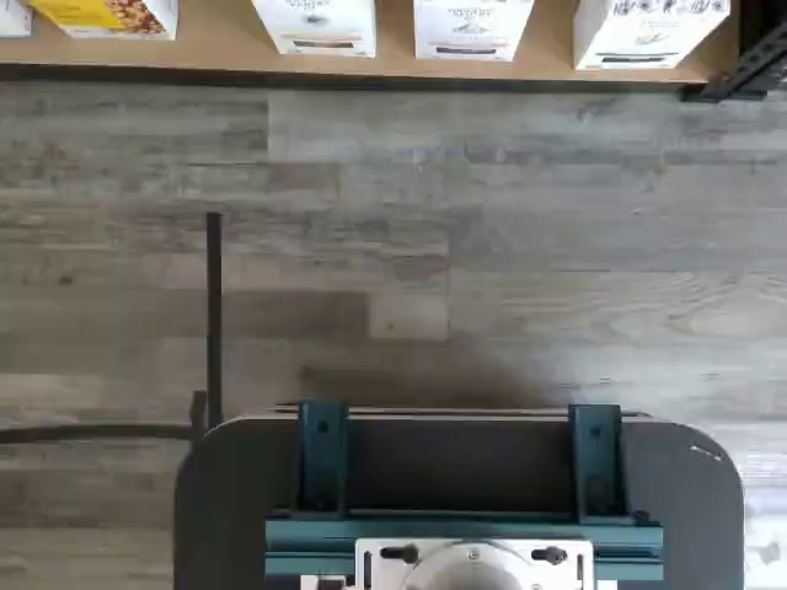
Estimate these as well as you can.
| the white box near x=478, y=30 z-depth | 81.2 centimetres |
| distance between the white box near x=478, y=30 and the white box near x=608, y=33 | 13.7 centimetres |
